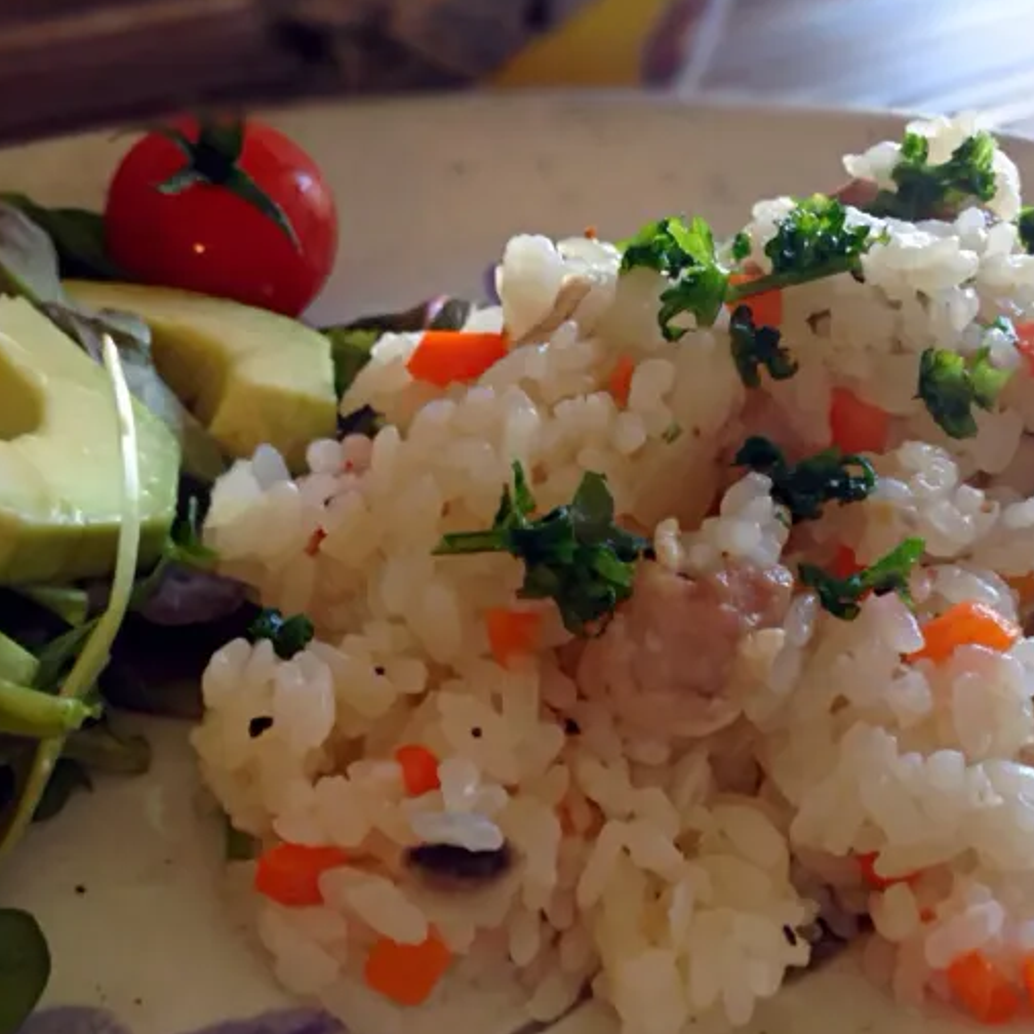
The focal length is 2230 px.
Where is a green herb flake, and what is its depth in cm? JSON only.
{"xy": [561, 548], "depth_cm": 20.3}
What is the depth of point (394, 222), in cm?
28.7
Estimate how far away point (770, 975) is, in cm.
19.6
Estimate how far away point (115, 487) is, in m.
0.224
